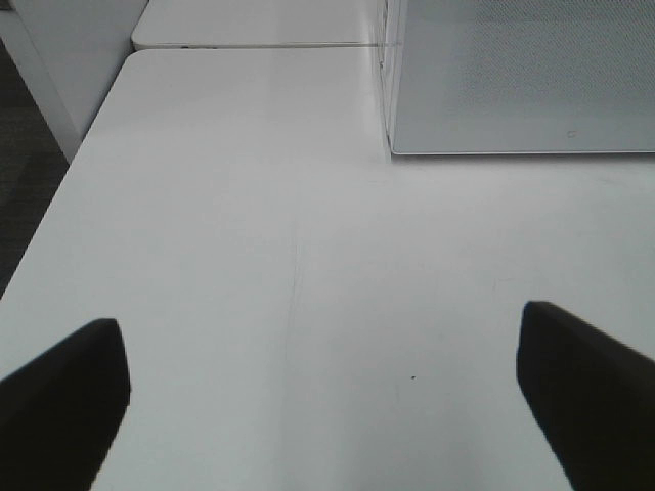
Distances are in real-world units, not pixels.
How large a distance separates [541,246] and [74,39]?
54.9 cm

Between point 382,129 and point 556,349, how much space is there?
0.503 metres

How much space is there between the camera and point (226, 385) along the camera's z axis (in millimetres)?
389

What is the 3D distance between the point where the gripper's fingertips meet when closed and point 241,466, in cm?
27.2

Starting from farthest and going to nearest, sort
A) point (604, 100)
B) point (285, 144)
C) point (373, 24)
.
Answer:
point (373, 24), point (285, 144), point (604, 100)

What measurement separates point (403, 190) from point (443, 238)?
7.2cm

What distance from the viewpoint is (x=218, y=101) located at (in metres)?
0.636

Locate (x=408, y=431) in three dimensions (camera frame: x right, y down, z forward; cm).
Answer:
(5.9, 14.8, 36.2)

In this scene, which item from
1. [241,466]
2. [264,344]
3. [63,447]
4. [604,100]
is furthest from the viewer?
[604,100]

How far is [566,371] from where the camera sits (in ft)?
0.332

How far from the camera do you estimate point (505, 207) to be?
50.1 cm

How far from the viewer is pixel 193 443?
36.1 cm

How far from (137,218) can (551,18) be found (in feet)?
1.374

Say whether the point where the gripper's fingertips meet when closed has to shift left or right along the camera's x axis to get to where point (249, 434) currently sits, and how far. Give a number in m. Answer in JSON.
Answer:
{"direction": "left", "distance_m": 0.055}

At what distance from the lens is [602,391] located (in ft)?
0.296

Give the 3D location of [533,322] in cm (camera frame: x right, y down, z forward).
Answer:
(4.6, 2.2, 11.3)

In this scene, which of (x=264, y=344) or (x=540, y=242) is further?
(x=540, y=242)

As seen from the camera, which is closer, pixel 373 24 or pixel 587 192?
pixel 587 192

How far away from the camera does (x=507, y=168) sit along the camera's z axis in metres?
0.538

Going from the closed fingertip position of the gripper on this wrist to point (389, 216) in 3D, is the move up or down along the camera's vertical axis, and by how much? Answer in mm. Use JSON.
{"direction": "up", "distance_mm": 38}

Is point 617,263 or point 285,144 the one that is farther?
point 285,144

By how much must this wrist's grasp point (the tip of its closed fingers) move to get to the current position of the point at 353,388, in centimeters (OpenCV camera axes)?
(2.1, 9.3, 26.3)

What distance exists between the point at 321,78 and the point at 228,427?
0.453 m

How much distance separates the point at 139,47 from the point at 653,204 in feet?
2.212

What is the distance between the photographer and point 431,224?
19.29 inches

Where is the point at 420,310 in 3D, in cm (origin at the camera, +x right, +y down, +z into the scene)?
(8.0, 7.4, 42.7)

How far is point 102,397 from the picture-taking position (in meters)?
0.108
